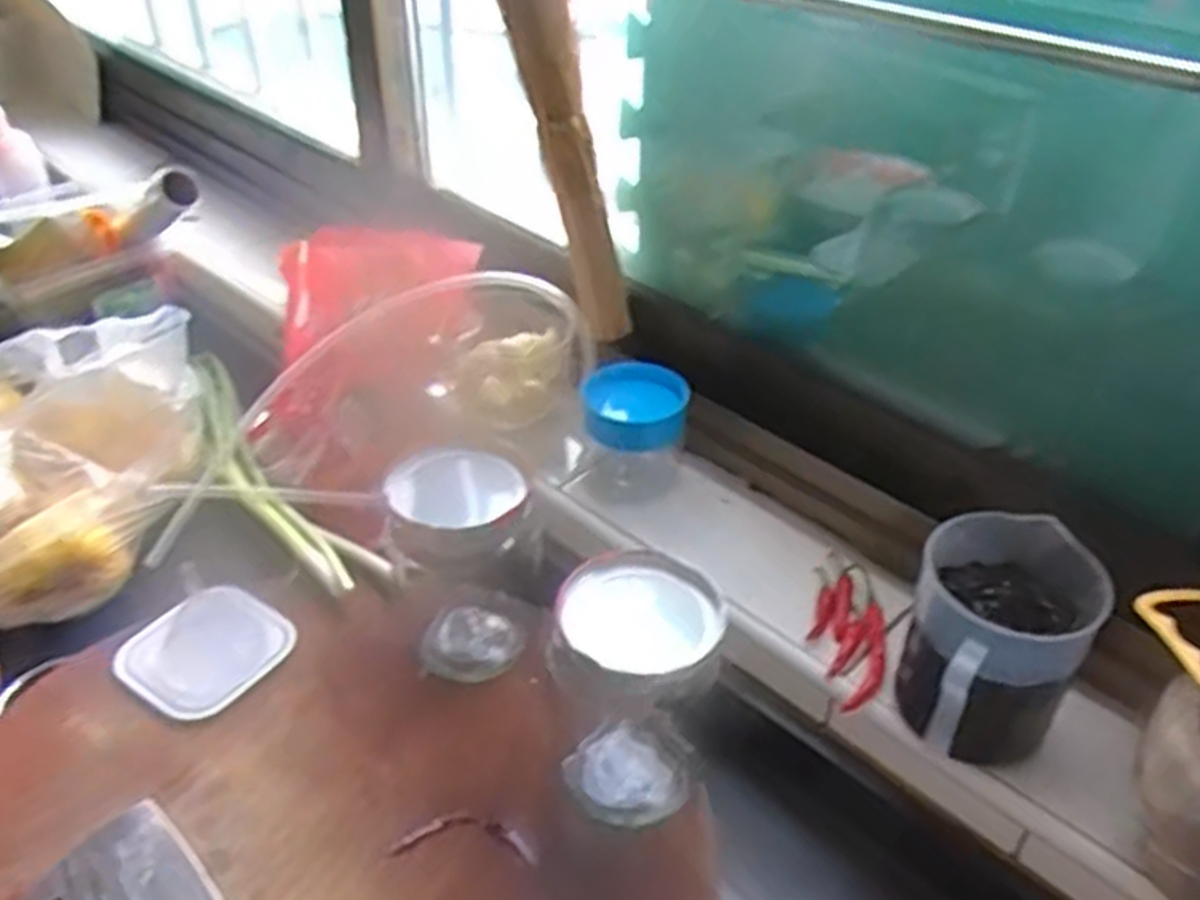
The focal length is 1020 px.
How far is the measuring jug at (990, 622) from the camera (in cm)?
57.2
